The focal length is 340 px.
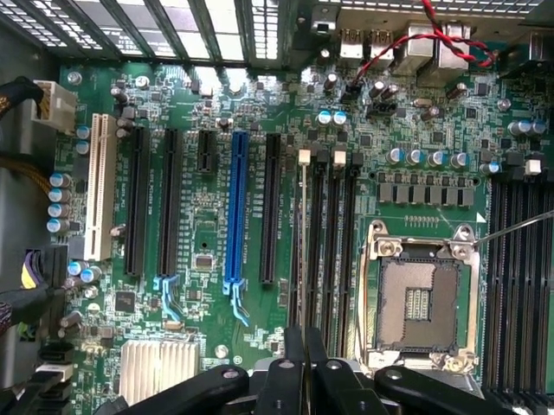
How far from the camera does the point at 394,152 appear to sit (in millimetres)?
208

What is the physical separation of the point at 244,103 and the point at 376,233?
11.7 cm

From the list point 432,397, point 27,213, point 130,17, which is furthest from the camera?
point 27,213

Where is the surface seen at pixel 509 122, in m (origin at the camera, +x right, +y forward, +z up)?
(0.150, 0.217, 0.058)

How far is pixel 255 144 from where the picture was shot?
8.45 inches

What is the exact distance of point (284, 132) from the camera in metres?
0.21

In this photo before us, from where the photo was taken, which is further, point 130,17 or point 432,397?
point 130,17

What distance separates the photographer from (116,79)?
21.3 centimetres

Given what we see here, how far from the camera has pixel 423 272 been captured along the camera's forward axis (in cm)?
21.4

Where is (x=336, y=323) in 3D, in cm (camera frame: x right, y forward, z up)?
(3.8, 21.3, -7.0)

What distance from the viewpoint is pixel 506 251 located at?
0.22m

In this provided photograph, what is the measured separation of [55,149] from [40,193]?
0.03m

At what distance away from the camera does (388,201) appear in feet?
0.69

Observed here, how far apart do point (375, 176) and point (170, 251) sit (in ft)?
0.45

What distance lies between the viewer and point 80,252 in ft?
0.68

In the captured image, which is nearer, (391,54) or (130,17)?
(130,17)

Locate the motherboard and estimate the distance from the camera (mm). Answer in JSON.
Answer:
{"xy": [195, 220], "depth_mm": 214}

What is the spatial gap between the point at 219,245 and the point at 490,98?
19.8cm
